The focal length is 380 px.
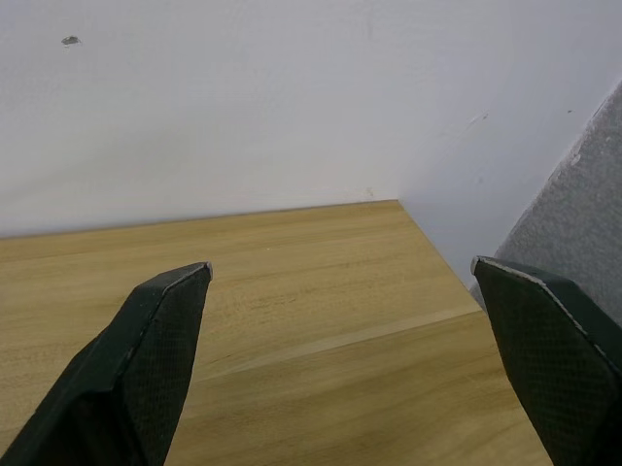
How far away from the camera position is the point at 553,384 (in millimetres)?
70

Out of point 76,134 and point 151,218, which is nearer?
point 76,134

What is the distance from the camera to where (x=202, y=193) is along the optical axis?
0.753 feet

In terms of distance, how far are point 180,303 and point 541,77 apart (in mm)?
293

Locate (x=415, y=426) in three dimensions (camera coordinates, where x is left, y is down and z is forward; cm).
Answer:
(-4.6, 8.5, 16.6)

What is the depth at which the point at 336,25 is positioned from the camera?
0.624 ft

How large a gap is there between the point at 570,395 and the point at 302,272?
0.528ft

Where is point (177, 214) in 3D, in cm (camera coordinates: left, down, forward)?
(8.2, -1.2, 23.3)

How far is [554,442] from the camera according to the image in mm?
69

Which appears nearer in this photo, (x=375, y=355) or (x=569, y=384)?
(x=569, y=384)

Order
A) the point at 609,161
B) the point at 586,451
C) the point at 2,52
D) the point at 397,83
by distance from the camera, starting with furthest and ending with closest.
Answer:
the point at 609,161 → the point at 397,83 → the point at 2,52 → the point at 586,451

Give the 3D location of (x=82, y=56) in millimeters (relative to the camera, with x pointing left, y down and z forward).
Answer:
(98, -76, 160)

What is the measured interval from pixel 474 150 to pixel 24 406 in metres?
0.308

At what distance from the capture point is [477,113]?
0.265 metres

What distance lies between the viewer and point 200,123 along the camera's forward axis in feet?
0.652

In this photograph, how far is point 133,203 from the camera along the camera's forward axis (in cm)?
21.7

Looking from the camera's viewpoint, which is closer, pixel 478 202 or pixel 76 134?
pixel 76 134

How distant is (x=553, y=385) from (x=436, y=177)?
244 millimetres

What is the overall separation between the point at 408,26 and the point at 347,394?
192mm

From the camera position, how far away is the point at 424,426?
6.56 inches

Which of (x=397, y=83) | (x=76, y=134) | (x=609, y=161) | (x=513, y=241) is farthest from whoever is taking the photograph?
(x=513, y=241)

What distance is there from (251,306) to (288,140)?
0.099 metres

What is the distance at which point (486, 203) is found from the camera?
34.4cm
